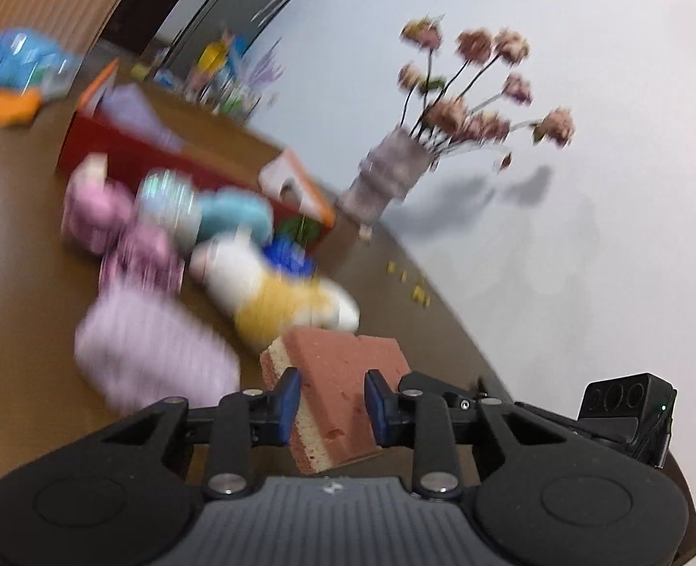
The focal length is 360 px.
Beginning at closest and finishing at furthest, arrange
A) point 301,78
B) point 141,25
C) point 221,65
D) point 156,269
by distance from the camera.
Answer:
point 156,269, point 301,78, point 221,65, point 141,25

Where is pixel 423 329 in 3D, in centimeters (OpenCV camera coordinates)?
(12.8, 7.8, 60.6)

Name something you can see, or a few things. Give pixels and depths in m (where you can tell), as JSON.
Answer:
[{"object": "brown table", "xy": [11, 343]}, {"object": "reddish sponge", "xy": [336, 382]}, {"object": "red box", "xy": [152, 154], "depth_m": 0.278}]

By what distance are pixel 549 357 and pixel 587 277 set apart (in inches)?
7.33

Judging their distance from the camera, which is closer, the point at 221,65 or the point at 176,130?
the point at 176,130

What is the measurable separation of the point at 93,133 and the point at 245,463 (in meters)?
0.312

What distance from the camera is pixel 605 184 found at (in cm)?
64.1

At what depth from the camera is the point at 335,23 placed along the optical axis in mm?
1637

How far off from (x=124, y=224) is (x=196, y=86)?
2563 millimetres

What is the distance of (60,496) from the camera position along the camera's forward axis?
0.135 feet

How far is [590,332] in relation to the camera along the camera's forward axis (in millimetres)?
615

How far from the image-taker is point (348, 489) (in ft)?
0.196

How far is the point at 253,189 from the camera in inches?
13.89

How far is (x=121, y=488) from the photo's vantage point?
4.9cm

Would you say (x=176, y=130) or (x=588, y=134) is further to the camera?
(x=588, y=134)

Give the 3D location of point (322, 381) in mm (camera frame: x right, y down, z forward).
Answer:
(-11, 42, 151)

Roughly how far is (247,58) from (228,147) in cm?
250.2

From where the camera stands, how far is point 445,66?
1047mm
